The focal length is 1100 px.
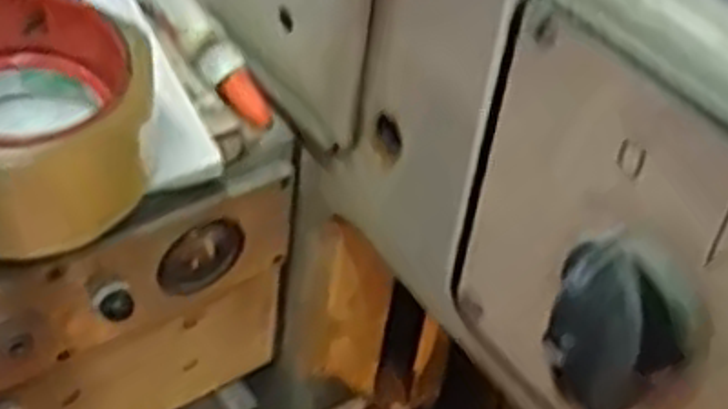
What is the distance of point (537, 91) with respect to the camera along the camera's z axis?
0.24m

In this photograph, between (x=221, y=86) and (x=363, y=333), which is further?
(x=363, y=333)

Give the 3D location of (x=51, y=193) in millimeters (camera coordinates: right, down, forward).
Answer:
(-110, -4, 385)

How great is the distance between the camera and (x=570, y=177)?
0.787 ft

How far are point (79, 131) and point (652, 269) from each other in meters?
0.22

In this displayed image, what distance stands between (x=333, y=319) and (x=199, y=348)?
2.85 inches

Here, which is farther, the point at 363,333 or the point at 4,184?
the point at 363,333

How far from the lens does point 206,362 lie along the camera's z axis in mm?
575

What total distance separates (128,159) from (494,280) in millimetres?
166

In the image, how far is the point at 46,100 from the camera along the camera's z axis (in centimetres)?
44.8

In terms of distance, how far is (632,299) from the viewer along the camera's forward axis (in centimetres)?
22.7

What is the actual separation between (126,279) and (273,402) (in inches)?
6.71

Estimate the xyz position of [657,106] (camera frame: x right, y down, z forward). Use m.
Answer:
(0.057, -0.019, 0.213)

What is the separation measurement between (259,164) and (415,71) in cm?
10.8

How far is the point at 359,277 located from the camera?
0.57m

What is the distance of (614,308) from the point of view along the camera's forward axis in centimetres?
22.7

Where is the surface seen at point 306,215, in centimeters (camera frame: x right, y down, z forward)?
(-2.8, 0.5, 52.8)

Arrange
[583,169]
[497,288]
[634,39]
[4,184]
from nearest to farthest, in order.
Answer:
1. [634,39]
2. [583,169]
3. [497,288]
4. [4,184]

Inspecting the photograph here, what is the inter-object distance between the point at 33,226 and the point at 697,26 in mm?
263

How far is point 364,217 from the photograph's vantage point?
48.9 cm

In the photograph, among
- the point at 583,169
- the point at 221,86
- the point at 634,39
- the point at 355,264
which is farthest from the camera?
the point at 355,264

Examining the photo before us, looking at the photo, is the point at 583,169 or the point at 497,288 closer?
the point at 583,169

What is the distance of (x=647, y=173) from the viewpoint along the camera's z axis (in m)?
0.22
